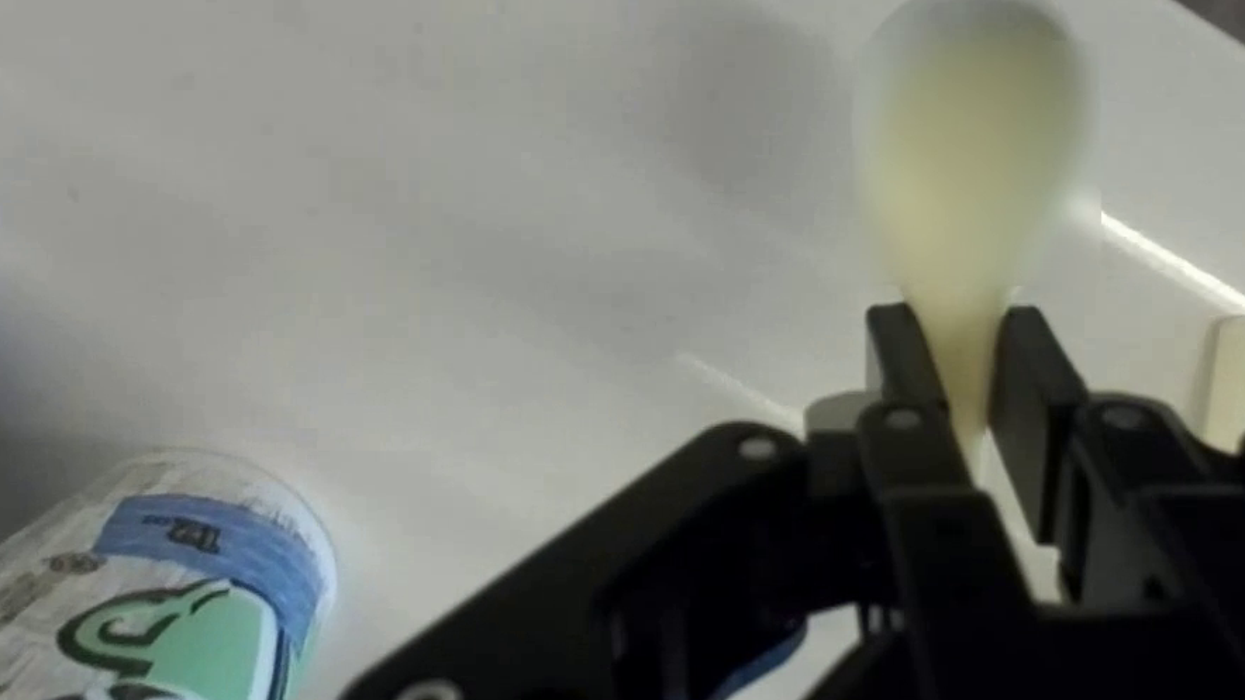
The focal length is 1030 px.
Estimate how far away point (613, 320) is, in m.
0.22
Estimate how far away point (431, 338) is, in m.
0.22
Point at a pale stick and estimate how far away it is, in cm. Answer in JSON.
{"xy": [1231, 380], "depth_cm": 21.6}
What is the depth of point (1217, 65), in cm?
19.4
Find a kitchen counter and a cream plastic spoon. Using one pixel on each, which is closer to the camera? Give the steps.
Kitchen counter: at (289, 83), depth ≈ 20.2 cm
Cream plastic spoon: at (972, 109), depth ≈ 18.0 cm
Comparison: 18.0 < 20.2
Closer to the camera: cream plastic spoon
